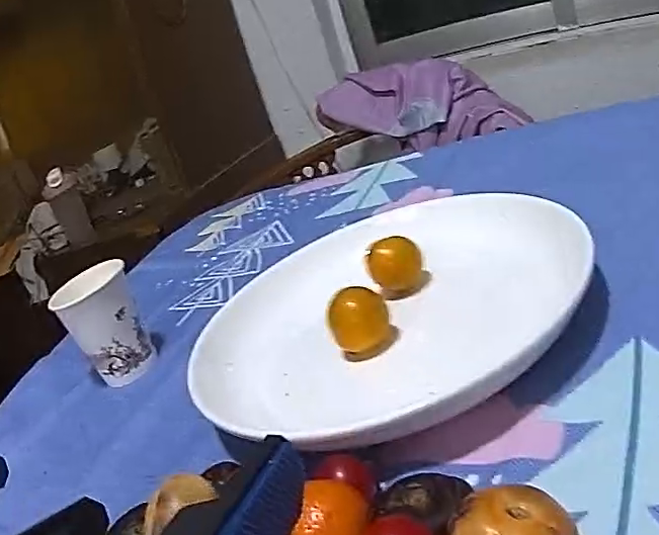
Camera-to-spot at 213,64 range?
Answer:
About 58.4 inches
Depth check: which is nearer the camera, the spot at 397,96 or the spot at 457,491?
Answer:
The spot at 457,491
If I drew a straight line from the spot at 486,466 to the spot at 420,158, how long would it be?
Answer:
About 18.6 inches
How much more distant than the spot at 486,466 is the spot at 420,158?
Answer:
About 16.6 inches
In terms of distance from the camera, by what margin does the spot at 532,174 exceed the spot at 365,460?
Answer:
About 9.4 inches
